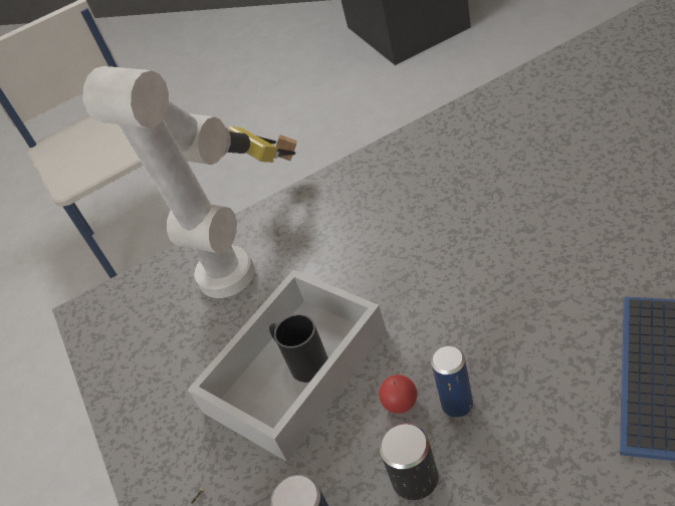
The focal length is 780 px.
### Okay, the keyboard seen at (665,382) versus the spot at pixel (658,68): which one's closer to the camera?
the keyboard seen at (665,382)

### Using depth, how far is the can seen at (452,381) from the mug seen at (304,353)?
0.9 feet

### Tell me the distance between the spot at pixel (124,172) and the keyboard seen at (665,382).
6.3 feet

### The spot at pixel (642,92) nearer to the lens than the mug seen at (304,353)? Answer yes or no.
no

